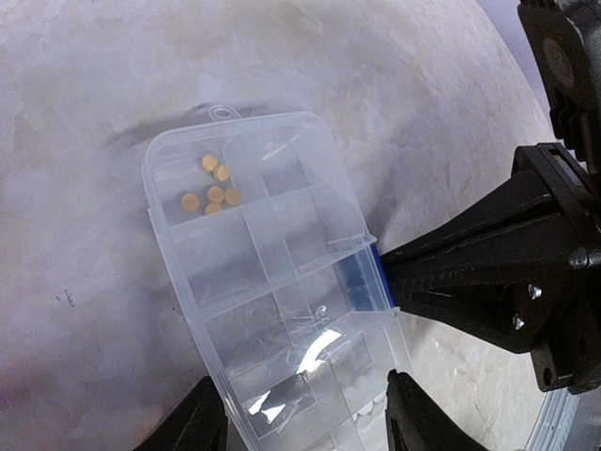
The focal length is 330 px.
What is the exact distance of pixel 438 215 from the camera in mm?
173

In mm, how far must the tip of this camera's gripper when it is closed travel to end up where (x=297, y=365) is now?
17

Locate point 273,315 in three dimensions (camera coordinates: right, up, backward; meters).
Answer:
(-0.009, -0.031, -0.111)

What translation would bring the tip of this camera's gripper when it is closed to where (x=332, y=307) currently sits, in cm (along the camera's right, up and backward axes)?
(1.1, 2.0, -2.9)

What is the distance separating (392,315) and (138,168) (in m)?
0.113

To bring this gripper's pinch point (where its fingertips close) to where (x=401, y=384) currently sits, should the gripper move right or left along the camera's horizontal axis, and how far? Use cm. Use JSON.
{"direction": "right", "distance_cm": 2.7}

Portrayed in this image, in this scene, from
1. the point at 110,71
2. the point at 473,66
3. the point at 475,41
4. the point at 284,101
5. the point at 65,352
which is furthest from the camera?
the point at 475,41

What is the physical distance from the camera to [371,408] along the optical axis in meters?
0.123

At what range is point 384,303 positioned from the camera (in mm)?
123

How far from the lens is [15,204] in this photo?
0.075 meters

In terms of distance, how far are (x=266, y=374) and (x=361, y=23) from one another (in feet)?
0.654

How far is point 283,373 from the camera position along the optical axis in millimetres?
108

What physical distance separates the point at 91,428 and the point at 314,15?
21.0 centimetres

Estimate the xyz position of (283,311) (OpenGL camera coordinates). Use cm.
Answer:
(-0.6, -3.0, -11.3)

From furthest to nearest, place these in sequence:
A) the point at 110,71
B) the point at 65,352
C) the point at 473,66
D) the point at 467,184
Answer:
1. the point at 473,66
2. the point at 467,184
3. the point at 110,71
4. the point at 65,352

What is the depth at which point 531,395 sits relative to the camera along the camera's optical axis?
210 millimetres

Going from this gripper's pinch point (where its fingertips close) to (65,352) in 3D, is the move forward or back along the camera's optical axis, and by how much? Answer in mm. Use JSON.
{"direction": "back", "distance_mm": 19}

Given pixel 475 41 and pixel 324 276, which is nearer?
pixel 324 276

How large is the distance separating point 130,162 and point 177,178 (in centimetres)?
1.7

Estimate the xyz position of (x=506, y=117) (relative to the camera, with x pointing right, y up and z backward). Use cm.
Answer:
(20.4, 10.7, -27.4)

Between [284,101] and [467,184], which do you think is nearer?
[284,101]

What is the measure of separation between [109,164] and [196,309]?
2.14 inches

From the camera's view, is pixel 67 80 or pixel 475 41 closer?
pixel 67 80

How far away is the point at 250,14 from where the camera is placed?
136 millimetres

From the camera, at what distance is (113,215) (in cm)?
9.2

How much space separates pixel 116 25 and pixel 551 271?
0.179 metres

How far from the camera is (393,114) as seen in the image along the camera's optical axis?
0.172 metres
